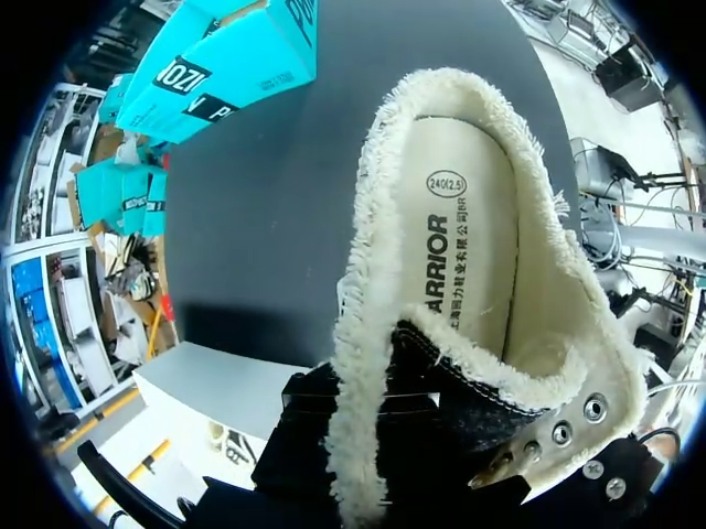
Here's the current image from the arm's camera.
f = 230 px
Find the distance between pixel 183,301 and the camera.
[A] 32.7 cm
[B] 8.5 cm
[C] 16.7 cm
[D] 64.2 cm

A

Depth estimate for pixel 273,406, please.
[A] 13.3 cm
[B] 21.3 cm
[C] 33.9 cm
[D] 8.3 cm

B

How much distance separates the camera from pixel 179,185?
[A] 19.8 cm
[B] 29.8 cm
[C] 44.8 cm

B

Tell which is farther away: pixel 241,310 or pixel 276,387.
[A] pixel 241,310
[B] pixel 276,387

A

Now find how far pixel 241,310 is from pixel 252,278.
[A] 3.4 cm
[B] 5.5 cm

B

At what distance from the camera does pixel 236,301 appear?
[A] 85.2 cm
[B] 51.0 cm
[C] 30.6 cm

C

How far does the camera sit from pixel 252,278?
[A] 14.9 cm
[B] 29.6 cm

B

